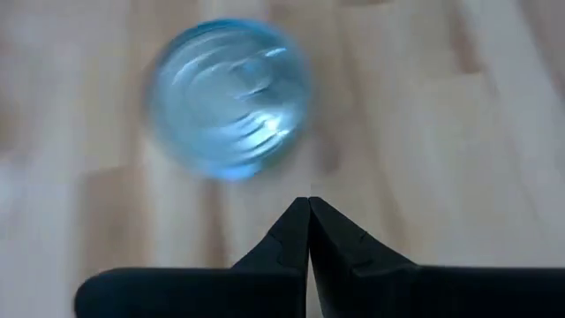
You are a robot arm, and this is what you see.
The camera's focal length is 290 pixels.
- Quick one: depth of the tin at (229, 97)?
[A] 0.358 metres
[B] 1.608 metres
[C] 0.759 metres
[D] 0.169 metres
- [D] 0.169 metres
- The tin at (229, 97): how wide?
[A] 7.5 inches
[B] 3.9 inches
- [B] 3.9 inches
